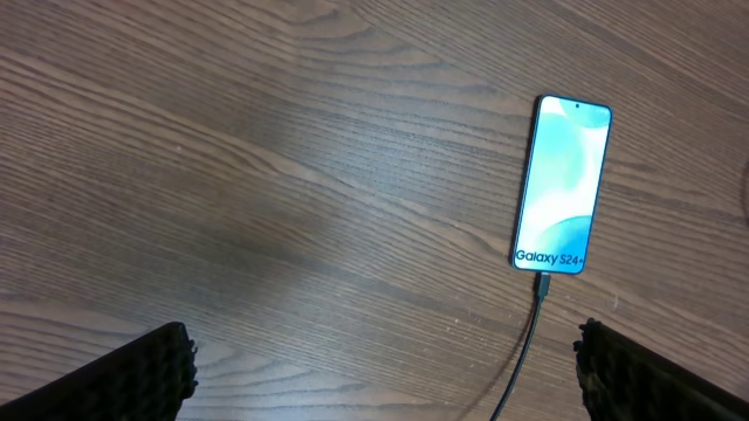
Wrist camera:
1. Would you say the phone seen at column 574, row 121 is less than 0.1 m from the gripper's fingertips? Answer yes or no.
no
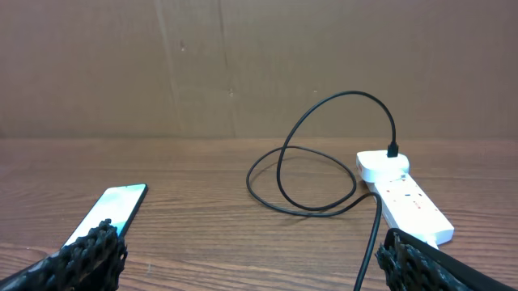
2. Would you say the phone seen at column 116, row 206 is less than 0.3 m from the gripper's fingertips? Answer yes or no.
no
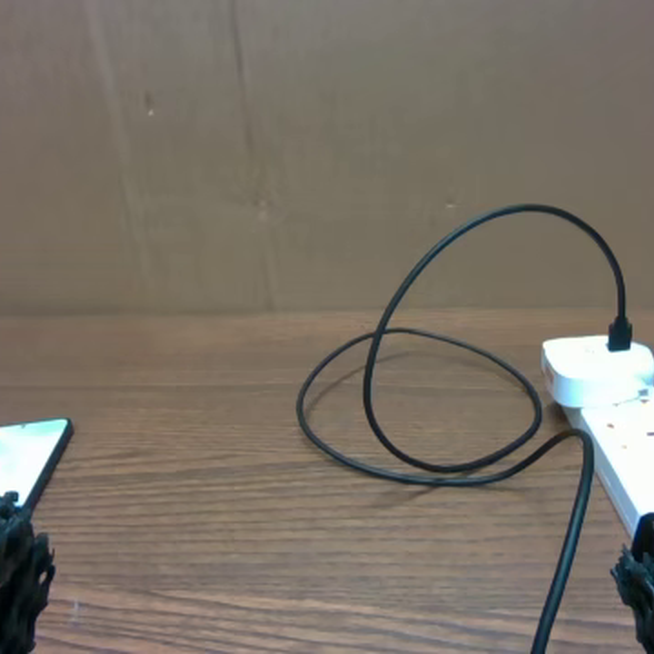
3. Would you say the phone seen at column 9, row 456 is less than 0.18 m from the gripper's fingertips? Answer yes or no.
no
